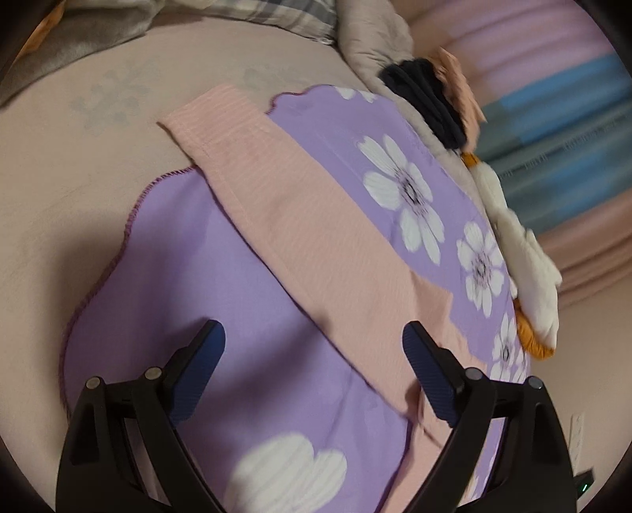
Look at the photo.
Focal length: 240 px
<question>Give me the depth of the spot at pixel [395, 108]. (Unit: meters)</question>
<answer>0.450 metres</answer>
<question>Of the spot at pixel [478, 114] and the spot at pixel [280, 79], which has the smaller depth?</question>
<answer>the spot at pixel [280, 79]</answer>
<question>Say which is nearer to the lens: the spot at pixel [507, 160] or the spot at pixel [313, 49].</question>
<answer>the spot at pixel [313, 49]</answer>
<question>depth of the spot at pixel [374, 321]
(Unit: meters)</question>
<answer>0.200 metres</answer>
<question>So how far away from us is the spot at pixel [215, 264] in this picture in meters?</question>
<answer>0.129 metres</answer>
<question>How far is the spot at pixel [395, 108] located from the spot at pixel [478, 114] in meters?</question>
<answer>0.236 metres</answer>
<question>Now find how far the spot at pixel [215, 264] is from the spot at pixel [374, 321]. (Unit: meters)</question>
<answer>0.138 metres</answer>
